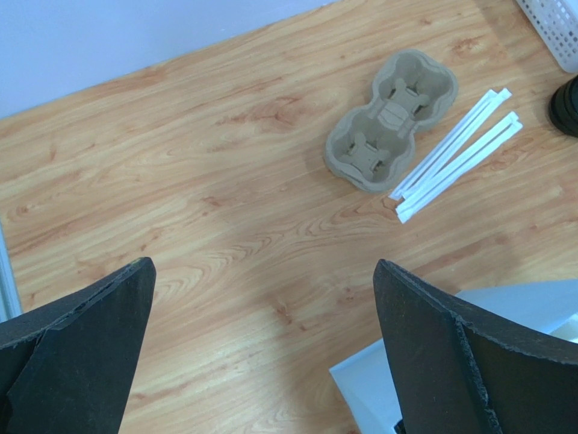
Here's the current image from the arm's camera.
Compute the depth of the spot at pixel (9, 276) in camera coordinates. I'd estimate 51.8 cm.
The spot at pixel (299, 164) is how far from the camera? I'd say 56.8 cm.
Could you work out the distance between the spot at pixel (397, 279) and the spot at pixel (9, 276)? Approximately 58.1 cm.
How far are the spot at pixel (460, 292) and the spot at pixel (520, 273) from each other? Straight line: 9.3 cm.
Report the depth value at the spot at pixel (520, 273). 54.7 cm or so.
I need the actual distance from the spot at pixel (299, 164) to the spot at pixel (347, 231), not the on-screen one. approx 11.7 cm
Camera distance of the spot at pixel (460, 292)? The camera is 52.9 cm from the spot at pixel (460, 292).
